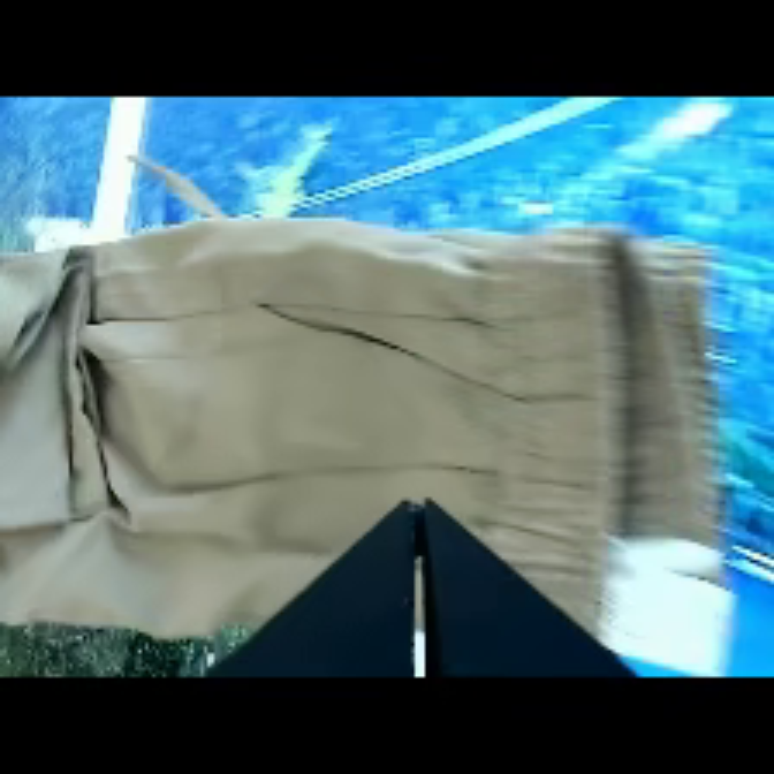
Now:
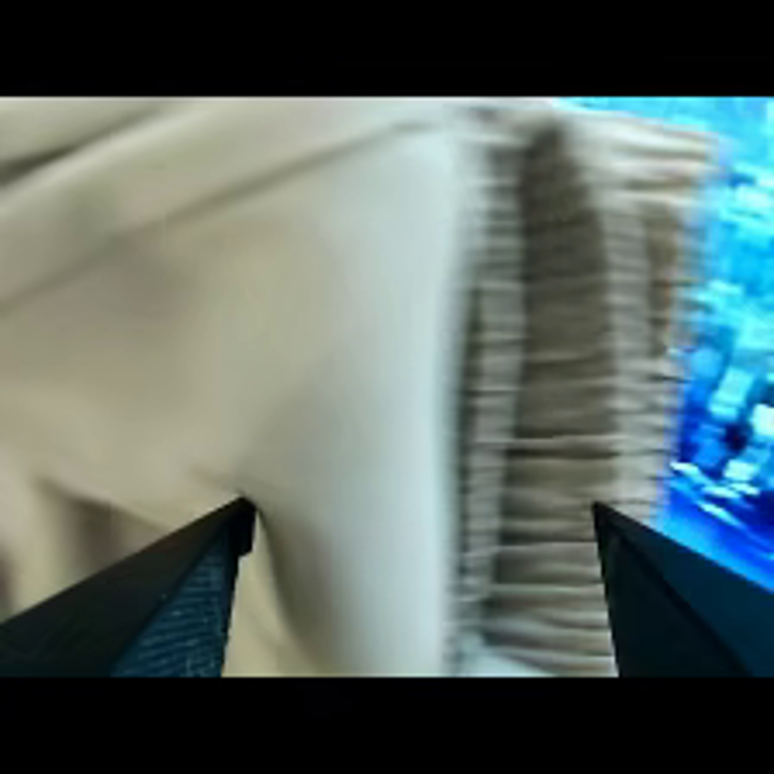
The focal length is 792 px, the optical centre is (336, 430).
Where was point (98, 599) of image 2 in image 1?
on the gripper
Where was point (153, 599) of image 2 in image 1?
on the gripper
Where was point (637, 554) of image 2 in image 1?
on the gripper
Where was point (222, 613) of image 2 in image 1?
on the gripper
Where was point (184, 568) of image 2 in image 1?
on the gripper
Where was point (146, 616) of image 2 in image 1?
on the gripper
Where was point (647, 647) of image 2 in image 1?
on the gripper
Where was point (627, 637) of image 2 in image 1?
on the gripper
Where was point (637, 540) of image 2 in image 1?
on the gripper
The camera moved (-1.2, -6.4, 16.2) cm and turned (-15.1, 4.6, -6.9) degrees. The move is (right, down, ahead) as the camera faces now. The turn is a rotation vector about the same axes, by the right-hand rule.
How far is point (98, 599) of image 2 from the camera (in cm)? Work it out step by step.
In image 1: it moves with the camera, so can't triangulate
Estimated depth ≈ 11.9 cm
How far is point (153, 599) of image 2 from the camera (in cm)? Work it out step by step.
In image 1: it moves with the camera, so can't triangulate
Estimated depth ≈ 12.1 cm
